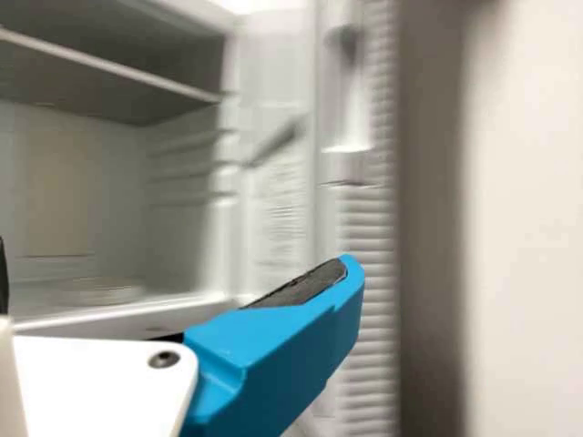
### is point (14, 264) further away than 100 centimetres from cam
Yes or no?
No.

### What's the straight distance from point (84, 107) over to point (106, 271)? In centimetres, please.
About 24.5 centimetres.

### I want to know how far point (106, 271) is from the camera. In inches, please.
About 25.2 inches.

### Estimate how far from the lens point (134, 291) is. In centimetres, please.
About 49.9 centimetres.

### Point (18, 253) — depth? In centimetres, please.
About 56.6 centimetres.

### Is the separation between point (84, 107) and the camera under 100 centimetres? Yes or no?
Yes.

